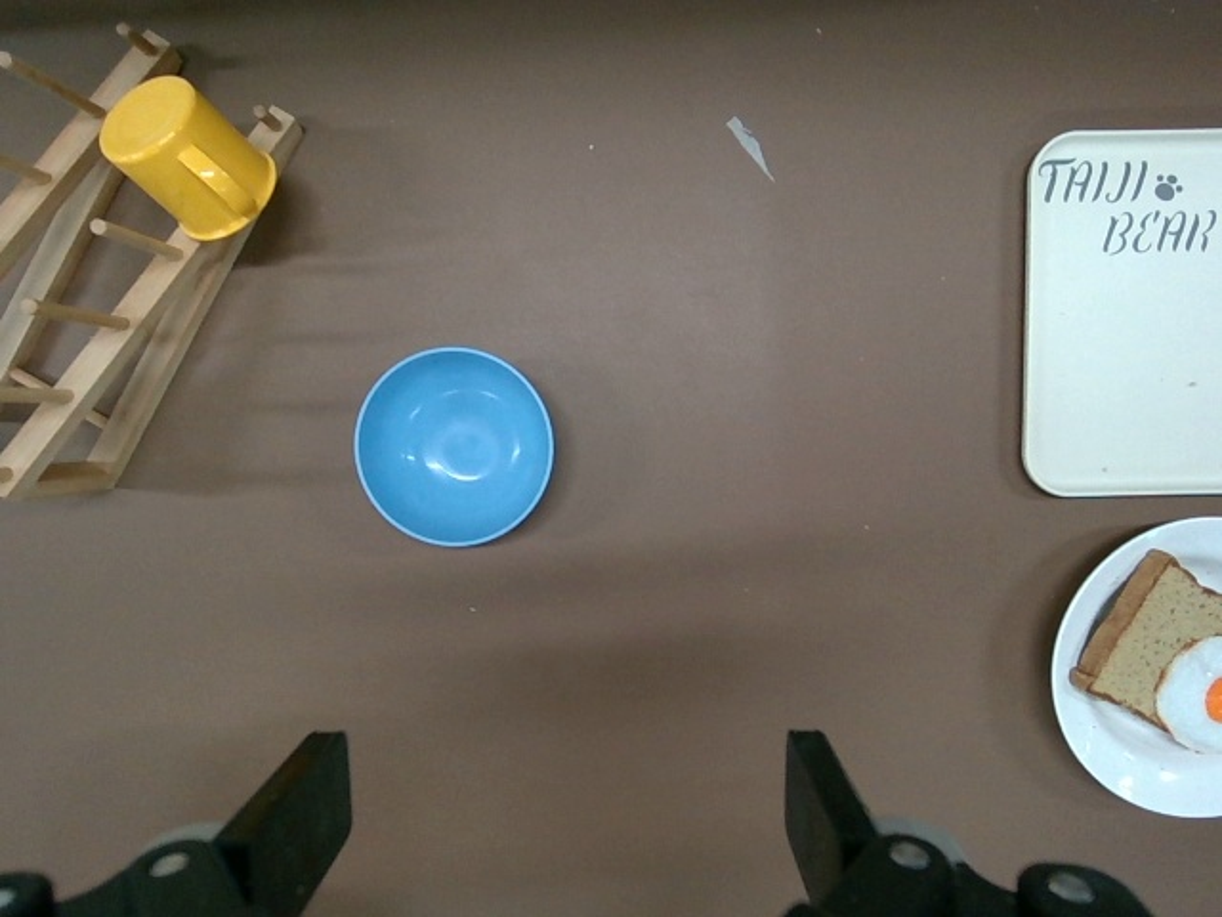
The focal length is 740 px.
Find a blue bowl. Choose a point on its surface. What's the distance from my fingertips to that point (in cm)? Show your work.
Where the fingertips would meet: pixel (570, 747), depth: about 16.4 cm
Blue bowl: pixel (455, 446), depth: about 53.6 cm
Ahead = object depth - fingertip depth = 53.6 - 16.4 = 37.2 cm
Right of the fingertips: about -10.7 cm
Down from the fingertips: about -7.8 cm
Distance = sqrt(ahead^2 + right^2 + down^2) = sqrt(37.2^2 + (-10.7)^2 + (-7.8)^2) = 39.5 cm
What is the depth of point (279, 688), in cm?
55.9
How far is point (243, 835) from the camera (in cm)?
11.4
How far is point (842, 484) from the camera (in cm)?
55.1
